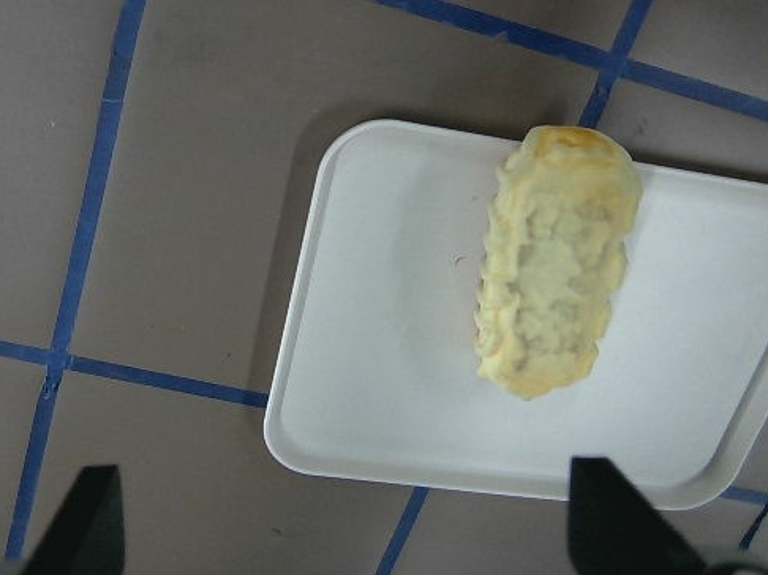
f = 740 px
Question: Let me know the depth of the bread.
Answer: 13 in or so.

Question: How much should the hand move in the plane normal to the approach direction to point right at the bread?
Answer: Shift it 5 in to the right and 2 in up.

